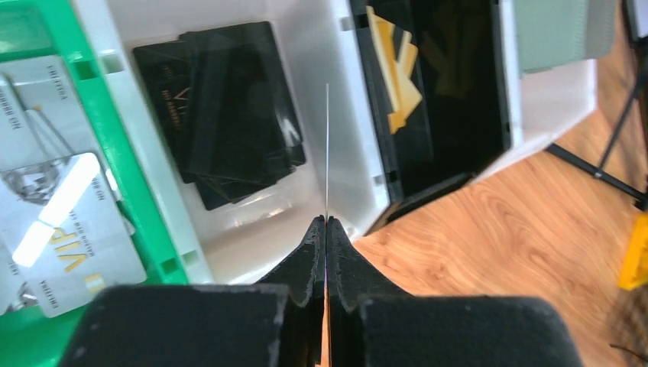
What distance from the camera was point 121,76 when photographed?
0.135 metres

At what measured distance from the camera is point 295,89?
0.236 m

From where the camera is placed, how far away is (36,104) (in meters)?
0.178

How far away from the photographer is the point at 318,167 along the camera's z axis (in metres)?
0.252

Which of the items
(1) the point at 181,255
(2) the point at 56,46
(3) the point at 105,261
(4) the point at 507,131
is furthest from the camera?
(4) the point at 507,131

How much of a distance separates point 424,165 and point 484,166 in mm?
54

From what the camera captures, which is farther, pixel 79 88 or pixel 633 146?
pixel 633 146

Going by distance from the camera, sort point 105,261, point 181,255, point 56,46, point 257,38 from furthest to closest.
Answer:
point 257,38 > point 105,261 > point 181,255 > point 56,46

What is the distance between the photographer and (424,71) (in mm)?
290

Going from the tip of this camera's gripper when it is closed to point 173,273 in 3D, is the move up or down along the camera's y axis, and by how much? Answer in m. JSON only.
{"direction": "down", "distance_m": 0.024}

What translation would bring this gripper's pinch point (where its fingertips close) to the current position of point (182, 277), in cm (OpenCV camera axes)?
(-7.0, 2.7, 0.9)

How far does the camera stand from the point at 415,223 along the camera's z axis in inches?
12.69

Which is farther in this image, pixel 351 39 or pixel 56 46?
pixel 351 39

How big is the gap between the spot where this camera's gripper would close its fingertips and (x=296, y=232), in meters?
0.096

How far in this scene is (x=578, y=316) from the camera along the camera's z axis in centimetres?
50.9

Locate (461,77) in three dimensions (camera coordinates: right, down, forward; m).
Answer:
(0.105, -0.087, 0.262)

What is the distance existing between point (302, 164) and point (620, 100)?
494 mm

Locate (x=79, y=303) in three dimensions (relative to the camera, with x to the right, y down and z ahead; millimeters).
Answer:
(-151, 71, 197)

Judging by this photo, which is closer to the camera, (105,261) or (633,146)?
(105,261)

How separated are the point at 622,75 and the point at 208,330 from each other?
0.621 meters

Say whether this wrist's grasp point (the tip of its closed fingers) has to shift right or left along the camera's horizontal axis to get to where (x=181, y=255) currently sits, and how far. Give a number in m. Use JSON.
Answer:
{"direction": "left", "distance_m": 0.068}

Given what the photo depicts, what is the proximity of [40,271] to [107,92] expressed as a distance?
125 mm

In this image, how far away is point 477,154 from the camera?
0.900 feet

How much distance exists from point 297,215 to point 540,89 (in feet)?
0.870

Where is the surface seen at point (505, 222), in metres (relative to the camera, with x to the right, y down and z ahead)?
(0.207, 0.042, 0.388)

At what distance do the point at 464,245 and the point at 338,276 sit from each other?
315 millimetres

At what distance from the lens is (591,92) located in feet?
0.955
